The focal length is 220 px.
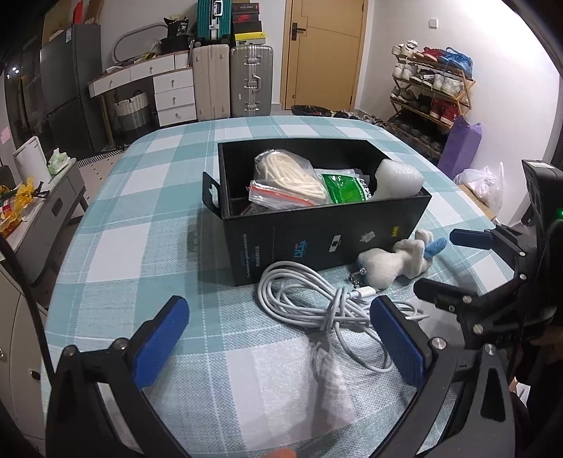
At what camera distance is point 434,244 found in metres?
0.173

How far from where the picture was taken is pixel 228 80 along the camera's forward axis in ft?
4.524

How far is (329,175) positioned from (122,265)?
23.8 centimetres

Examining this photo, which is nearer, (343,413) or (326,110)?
(343,413)

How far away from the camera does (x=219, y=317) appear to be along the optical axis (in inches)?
5.93

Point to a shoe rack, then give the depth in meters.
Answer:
(433, 92), 0.952 meters

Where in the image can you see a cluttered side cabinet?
(35,204)

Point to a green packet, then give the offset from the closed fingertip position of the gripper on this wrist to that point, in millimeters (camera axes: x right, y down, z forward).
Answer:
[345, 190], offset (67, -80, 83)

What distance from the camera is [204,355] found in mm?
128

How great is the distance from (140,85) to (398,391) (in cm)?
242.9

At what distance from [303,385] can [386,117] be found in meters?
2.387

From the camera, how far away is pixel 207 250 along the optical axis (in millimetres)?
194

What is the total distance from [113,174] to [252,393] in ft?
1.288

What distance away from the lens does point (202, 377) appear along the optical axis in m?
0.117

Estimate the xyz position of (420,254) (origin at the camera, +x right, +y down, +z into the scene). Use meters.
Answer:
(0.124, 0.018, 0.162)

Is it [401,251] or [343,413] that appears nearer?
[343,413]

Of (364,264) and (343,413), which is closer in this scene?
(343,413)

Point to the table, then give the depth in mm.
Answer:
(140, 211), 227 mm

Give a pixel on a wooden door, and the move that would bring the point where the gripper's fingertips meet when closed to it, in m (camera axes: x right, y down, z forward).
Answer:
(324, 53), offset (0.467, -1.963, 1.536)

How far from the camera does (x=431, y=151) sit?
1175 mm

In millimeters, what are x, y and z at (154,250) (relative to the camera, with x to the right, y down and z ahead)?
(-126, 16, 189)

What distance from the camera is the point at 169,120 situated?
1.490 m

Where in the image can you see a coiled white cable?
[317, 303]
